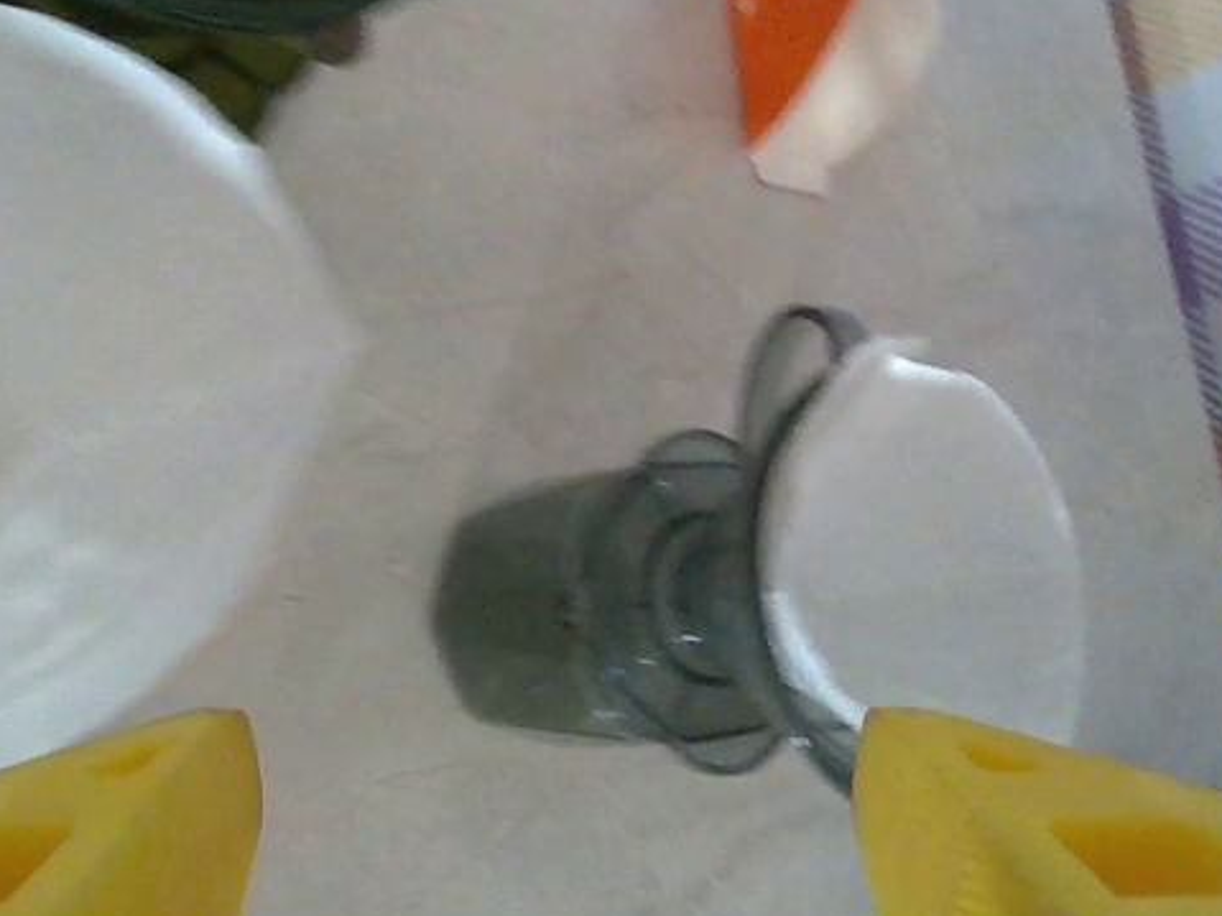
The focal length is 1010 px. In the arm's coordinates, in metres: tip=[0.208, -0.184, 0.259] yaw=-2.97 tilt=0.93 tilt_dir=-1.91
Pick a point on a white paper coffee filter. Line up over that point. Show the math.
White paper coffee filter: pixel (924, 560)
Where the gripper would land: (89, 732)
Offset right in the image ~ 0.136 m
Offset up in the image ~ 0.035 m
Image right, in the arm's axes = (cos(yaw), sin(yaw)) = (cos(-2.97), sin(-2.97)) = (-0.985, -0.171)
Image up, in the arm's axes = (-sin(yaw), cos(yaw)) = (0.171, -0.985)
Move = offset right * image right + offset up * image up = 0.136 * (-0.985, -0.171) + 0.035 * (0.171, -0.985) = (-0.128, -0.058) m
Target = tip + move = (0.208, -0.184) + (-0.128, -0.058) = (0.080, -0.242) m
Distance to move = sqrt((-0.128)**2 + (-0.058)**2) = 0.141 m
Already lined up (within 0.02 m)? 0.141 >= 0.02, so no
